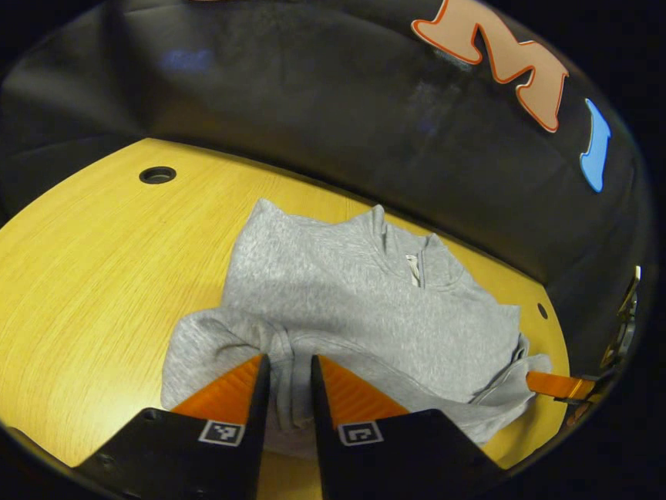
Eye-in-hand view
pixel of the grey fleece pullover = (351,305)
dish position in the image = dish not found
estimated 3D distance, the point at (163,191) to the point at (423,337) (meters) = 0.354
